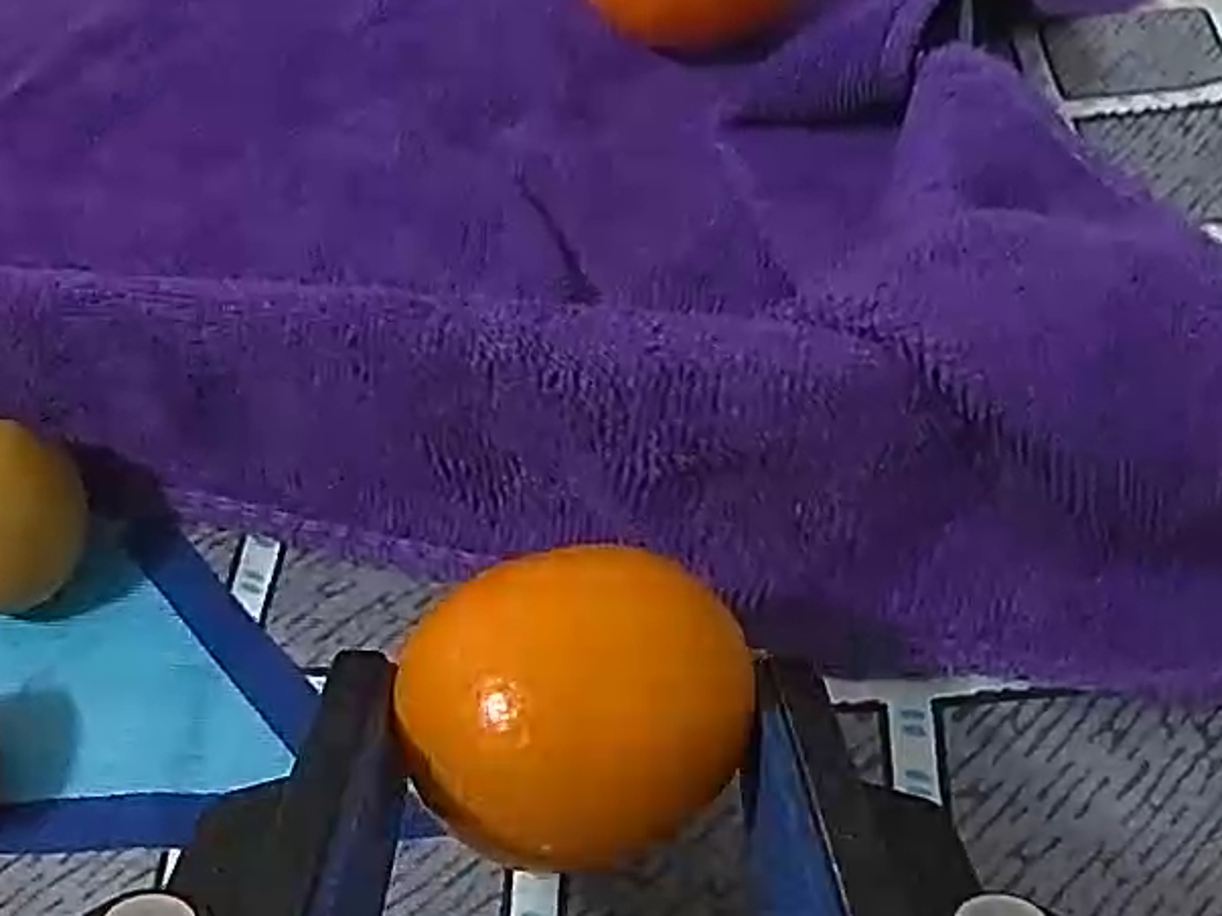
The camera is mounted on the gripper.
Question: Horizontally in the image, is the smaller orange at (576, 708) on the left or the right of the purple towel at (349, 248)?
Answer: Right.

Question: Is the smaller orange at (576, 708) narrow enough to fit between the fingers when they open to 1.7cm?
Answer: No.

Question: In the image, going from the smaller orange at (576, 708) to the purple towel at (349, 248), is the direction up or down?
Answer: Up.

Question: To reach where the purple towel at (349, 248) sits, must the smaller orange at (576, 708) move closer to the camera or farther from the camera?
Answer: Farther.

